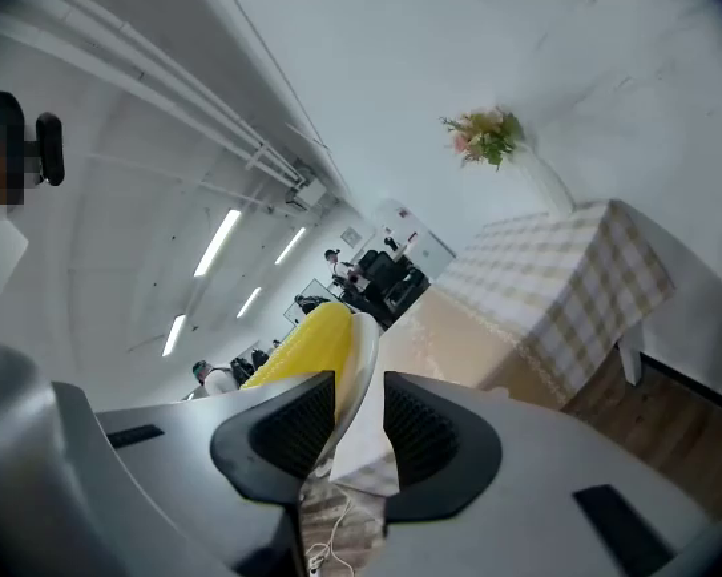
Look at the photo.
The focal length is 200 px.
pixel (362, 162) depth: 56.3 in.
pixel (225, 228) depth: 94.8 in.
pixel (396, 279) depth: 116.2 in.
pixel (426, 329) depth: 25.0 in.
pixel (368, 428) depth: 18.5 in.
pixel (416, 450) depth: 2.9 in.
